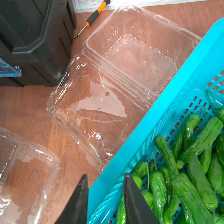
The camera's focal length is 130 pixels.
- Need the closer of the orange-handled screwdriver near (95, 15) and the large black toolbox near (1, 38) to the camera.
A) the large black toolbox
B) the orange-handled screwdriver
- A)
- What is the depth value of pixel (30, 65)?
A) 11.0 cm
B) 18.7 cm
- B)
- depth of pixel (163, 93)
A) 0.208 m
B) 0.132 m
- B)
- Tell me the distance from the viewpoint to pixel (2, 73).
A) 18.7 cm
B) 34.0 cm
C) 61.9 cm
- A)
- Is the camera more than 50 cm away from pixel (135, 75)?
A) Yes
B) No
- B)
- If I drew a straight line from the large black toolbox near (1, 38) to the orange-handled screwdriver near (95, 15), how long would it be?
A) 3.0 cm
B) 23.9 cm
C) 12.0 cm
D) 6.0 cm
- B)
